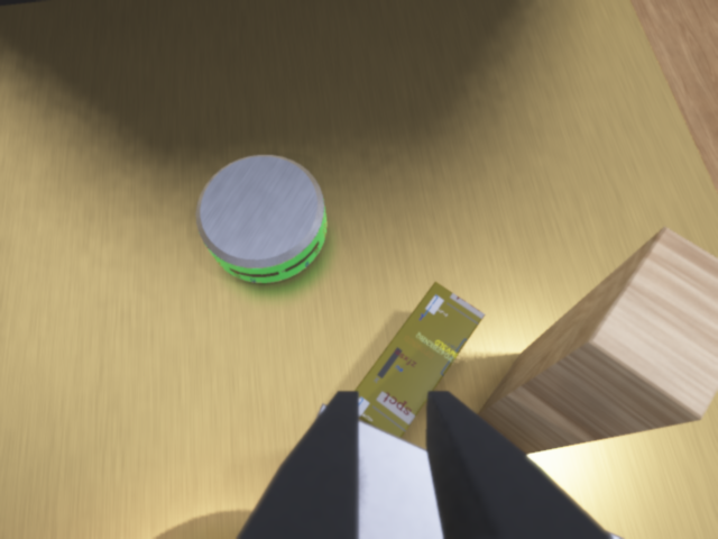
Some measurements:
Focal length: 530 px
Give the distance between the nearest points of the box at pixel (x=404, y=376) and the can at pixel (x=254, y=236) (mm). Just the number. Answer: 83
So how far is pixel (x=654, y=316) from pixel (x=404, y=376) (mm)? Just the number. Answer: 140
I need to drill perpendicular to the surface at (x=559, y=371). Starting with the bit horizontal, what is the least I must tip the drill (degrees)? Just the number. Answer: 0
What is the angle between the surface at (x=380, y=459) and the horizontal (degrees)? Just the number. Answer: 0
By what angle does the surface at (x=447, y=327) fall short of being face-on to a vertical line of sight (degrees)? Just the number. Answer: 0
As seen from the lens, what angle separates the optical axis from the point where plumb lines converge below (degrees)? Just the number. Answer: 22
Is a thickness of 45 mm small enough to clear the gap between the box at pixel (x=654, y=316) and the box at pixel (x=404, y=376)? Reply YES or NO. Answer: NO
